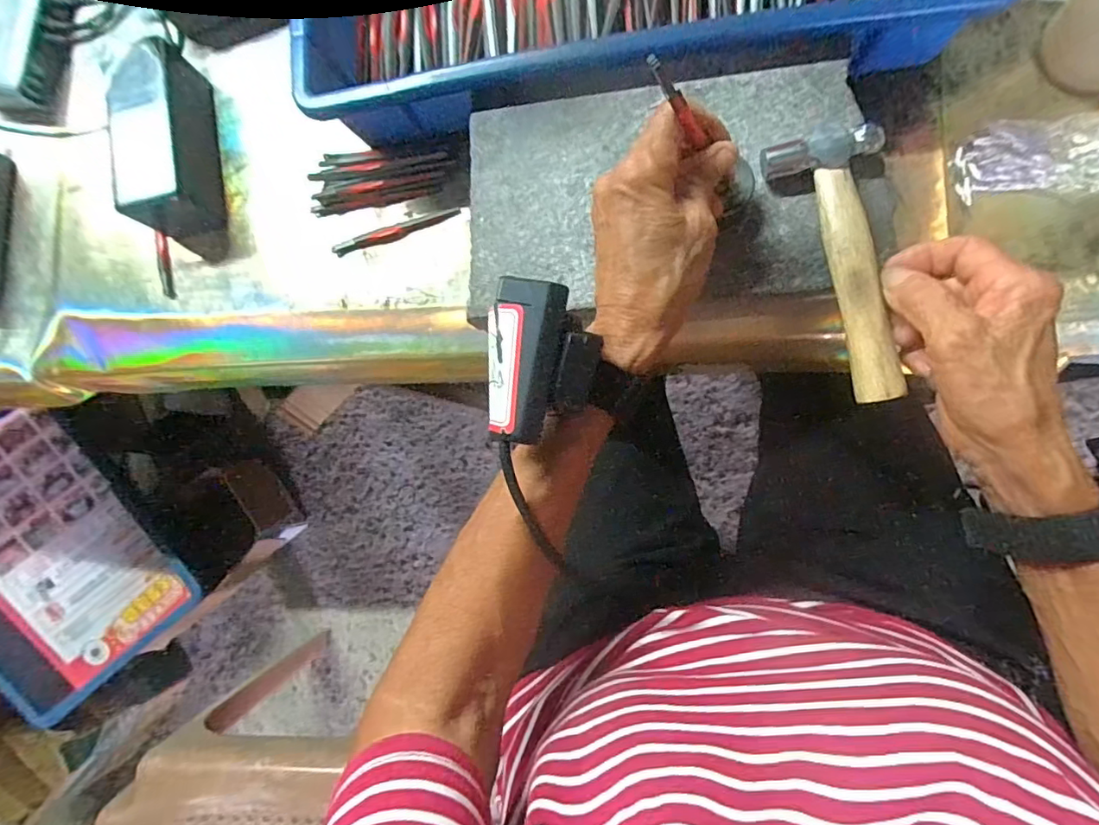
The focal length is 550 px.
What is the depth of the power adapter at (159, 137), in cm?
41.0
